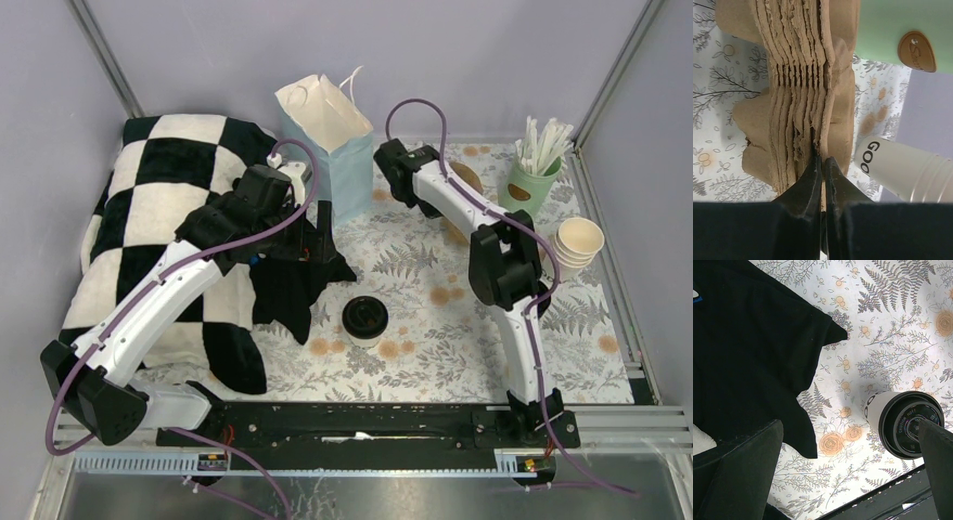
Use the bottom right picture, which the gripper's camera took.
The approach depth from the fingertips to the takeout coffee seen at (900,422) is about 0.069 meters.
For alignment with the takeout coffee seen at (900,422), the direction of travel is right.
